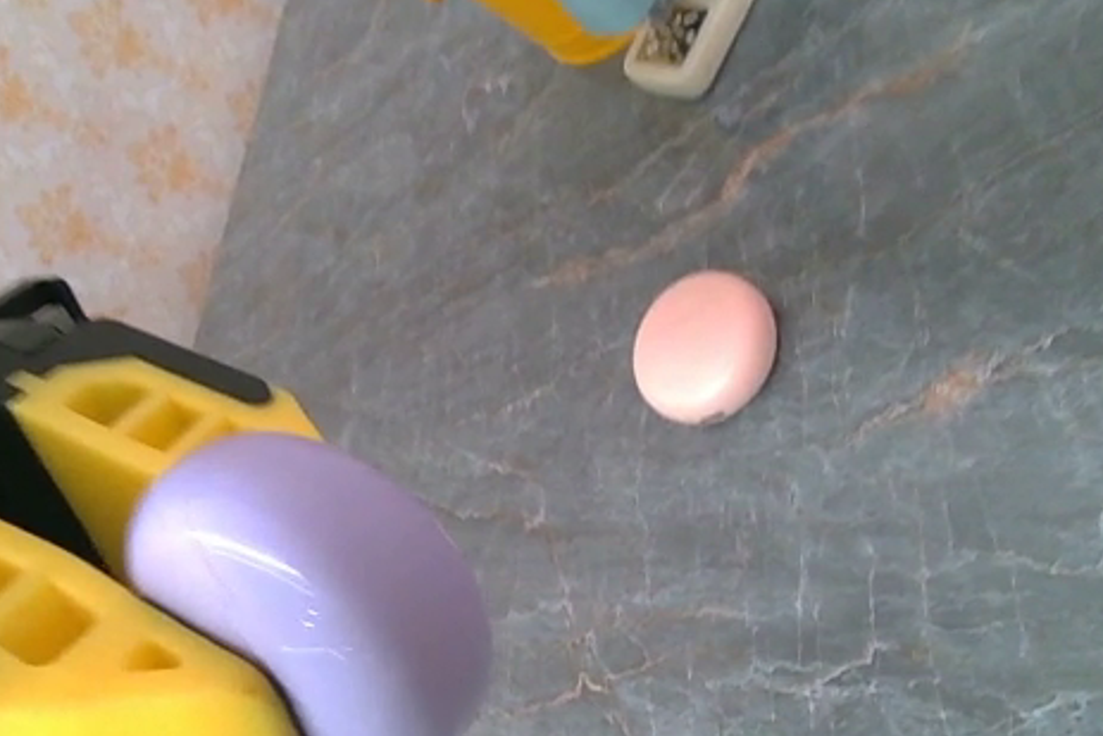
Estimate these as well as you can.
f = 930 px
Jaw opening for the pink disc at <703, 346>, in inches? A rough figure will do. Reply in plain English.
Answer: The real width of the pink disc at <703, 346> is roughly 2 in.
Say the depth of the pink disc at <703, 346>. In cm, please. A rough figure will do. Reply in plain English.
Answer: The pink disc at <703, 346> sits 29 cm from the camera.
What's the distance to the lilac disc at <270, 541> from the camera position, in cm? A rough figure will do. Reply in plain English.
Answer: Looking through the camera, the lilac disc at <270, 541> is about 10 cm away.
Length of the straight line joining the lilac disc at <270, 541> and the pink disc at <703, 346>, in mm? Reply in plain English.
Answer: The estimated distance from the pink disc at <703, 346> to the lilac disc at <270, 541> is 218 mm.
